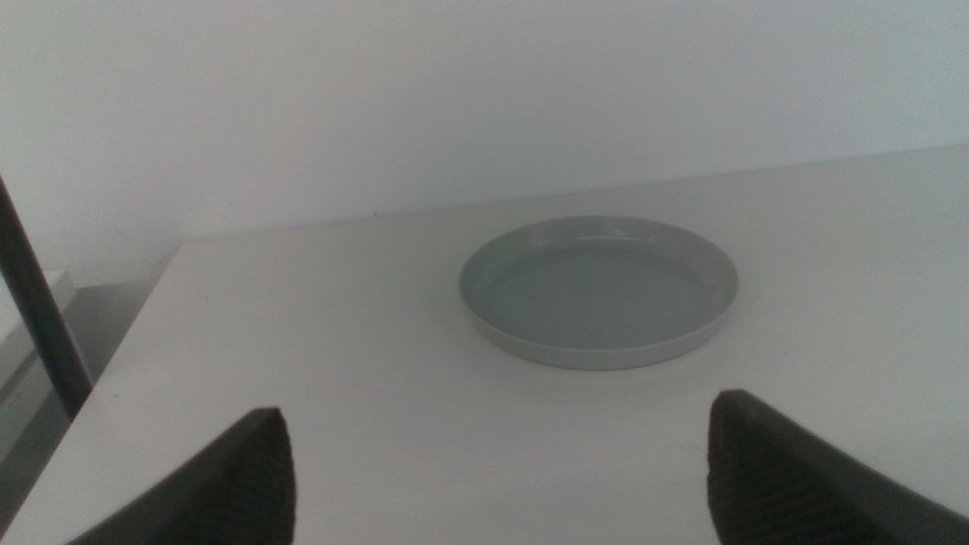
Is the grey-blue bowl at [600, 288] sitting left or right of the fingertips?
That's right.
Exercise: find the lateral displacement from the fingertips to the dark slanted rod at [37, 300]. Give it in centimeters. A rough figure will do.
That's 26cm left.
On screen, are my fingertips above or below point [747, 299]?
In the picture, the fingertips are below point [747, 299].
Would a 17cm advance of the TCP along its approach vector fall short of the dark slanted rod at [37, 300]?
yep
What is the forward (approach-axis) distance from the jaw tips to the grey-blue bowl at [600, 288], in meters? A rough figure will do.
Looks like 0.35m.
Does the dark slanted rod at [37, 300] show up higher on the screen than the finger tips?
Yep.
